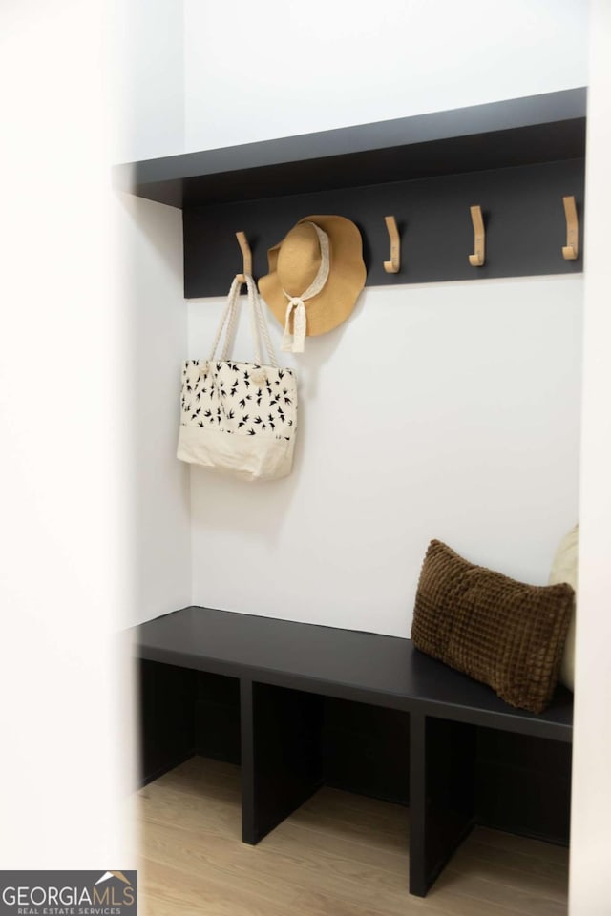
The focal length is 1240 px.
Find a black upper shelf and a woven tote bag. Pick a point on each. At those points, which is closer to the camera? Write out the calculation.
Black upper shelf: pixel (369, 153), depth ~ 322.4 cm
Woven tote bag: pixel (240, 403), depth ~ 369.7 cm
Compare the depths: 322.4 < 369.7
Closer: black upper shelf
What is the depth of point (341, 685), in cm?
327.9
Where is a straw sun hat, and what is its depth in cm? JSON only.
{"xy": [314, 278], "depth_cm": 359.4}
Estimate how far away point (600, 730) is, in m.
1.995
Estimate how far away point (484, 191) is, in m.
3.394
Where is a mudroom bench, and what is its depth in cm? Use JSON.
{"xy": [349, 729], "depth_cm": 369.6}
